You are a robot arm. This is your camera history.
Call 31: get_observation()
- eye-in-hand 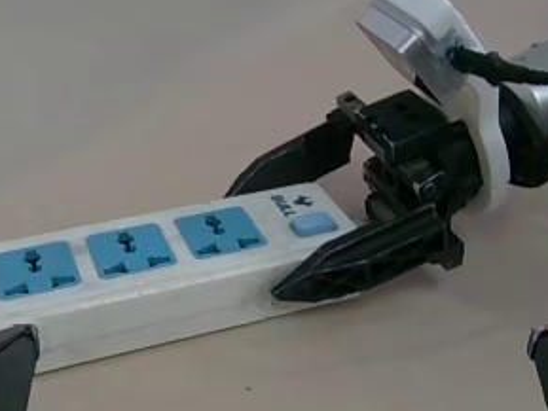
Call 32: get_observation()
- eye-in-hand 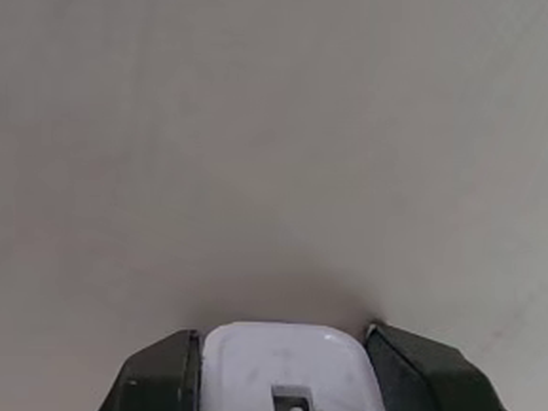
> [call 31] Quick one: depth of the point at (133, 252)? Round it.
33 cm
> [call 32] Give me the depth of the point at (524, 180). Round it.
9 cm
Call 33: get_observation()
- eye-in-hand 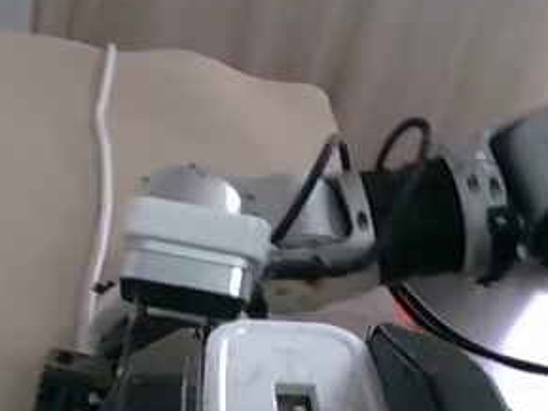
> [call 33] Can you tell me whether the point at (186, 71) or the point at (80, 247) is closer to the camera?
the point at (80, 247)
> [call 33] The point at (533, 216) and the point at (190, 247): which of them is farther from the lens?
the point at (533, 216)
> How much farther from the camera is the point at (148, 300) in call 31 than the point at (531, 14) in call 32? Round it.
23 cm
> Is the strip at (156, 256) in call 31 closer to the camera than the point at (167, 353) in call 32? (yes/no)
no
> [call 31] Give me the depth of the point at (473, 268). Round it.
38 cm
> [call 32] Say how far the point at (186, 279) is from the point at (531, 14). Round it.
5 cm
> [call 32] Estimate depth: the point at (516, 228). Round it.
10 cm
